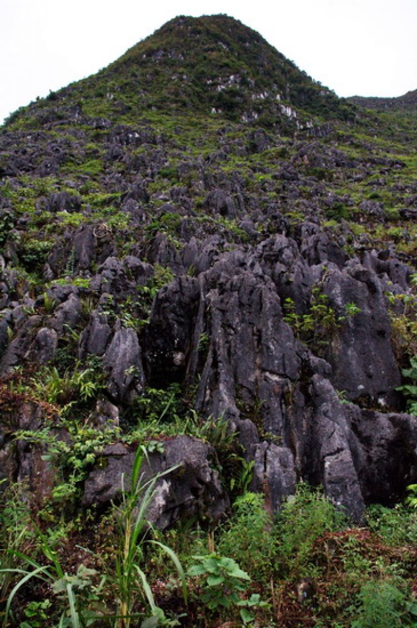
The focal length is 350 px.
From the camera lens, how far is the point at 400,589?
337 centimetres

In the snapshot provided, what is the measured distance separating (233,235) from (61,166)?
1885 centimetres

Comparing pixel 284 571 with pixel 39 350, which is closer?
pixel 284 571

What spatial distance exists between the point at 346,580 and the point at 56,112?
51026mm

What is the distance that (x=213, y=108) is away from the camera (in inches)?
2090

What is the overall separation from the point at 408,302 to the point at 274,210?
609 inches

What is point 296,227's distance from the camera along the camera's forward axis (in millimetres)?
19453

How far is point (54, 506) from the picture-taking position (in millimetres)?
4430

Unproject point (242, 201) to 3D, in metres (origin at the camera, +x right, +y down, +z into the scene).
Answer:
(2.32, -7.64, 23.58)

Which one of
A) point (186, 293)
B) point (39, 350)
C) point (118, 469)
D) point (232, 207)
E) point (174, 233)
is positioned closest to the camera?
point (118, 469)

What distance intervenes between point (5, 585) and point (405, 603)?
11.9ft

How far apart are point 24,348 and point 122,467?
3824 millimetres

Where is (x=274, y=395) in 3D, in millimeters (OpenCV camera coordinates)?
(1173, 1460, 6188)

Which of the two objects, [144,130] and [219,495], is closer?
[219,495]

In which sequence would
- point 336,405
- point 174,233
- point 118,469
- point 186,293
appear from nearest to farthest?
point 118,469 < point 336,405 < point 186,293 < point 174,233

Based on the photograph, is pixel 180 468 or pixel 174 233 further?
pixel 174 233

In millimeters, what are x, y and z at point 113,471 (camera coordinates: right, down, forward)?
(-1286, 2126, 4688)

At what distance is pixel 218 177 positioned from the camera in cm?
2767

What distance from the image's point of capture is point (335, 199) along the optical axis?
25.4 meters

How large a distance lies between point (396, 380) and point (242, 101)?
5809 cm

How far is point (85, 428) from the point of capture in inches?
212

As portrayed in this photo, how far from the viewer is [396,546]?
13.4 ft

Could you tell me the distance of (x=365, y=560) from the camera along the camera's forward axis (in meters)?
3.75
